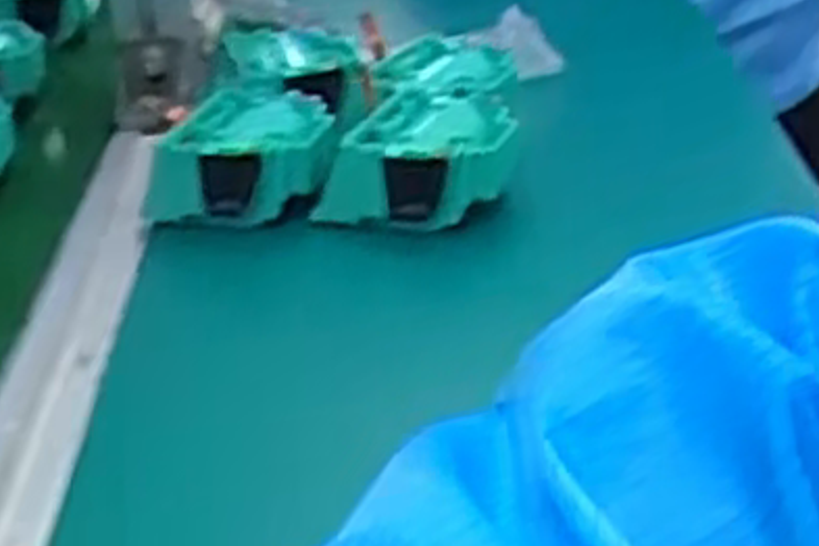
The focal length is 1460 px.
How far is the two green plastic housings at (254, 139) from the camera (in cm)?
71.8
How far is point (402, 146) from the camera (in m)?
0.669
